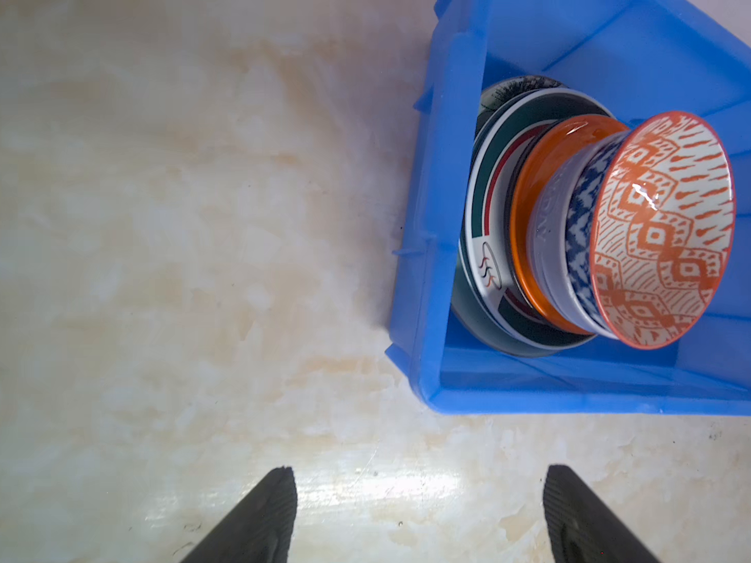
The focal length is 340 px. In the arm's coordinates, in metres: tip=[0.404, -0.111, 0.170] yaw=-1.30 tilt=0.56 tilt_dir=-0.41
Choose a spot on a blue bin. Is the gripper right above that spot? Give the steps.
Blue bin: at (645, 54)
Going straight down, the gripper lands at: (326, 365)
Offset right in the image ≈ 0.217 m
Offset up in the image ≈ 0.206 m
Image right, in the arm's axes = (cos(yaw), sin(yaw)) = (cos(-1.30), sin(-1.30)) = (0.267, -0.964)
Image up, in the arm's axes = (-sin(yaw), cos(yaw)) = (0.964, 0.267)
Move = offset right × image right + offset up × image up = 0.217 × (0.267, -0.964) + 0.206 × (0.964, 0.267) = (0.257, -0.154) m
Goal = tip + move = (0.404, -0.111) + (0.257, -0.154) = (0.661, -0.265) m
Distance to move = √(0.257² + (-0.154)²) = 0.300 m
Lined up (within 0.02 m)? 0.300 ≥ 0.02, so no
